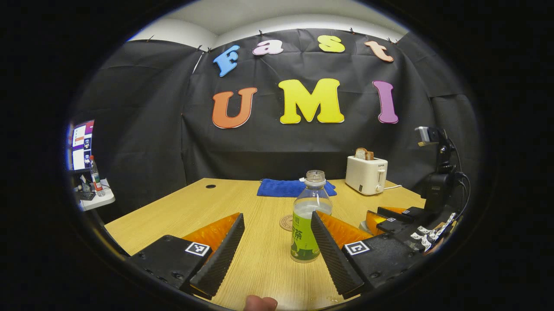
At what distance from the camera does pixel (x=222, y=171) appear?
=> 73.8 cm
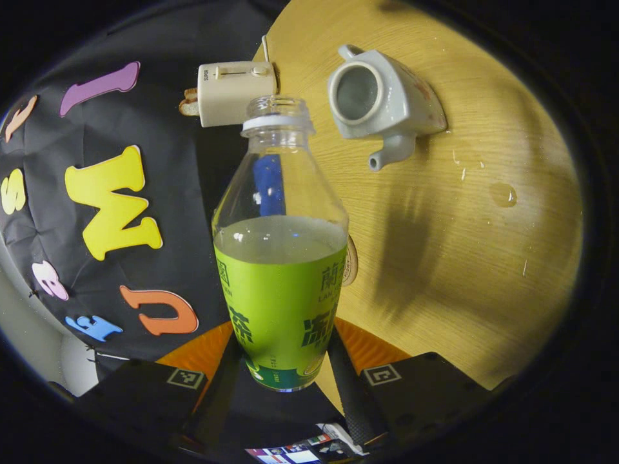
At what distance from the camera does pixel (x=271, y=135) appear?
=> 7.4 cm
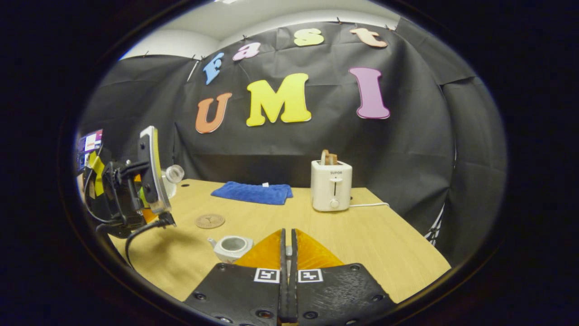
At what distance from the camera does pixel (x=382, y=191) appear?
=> 61.5 cm
